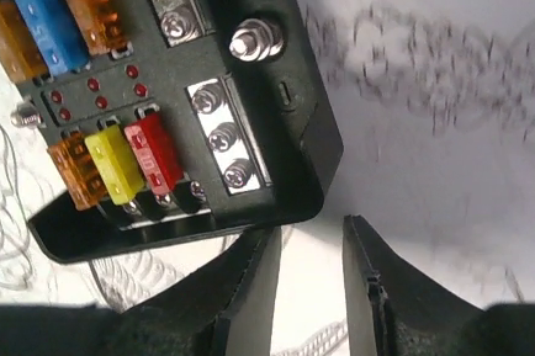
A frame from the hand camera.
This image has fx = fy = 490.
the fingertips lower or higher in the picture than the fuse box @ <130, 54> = Lower.
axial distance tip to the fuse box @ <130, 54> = 1.2 cm.
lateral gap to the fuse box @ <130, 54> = 3.9 cm to the left.
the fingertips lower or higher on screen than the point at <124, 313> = Higher.
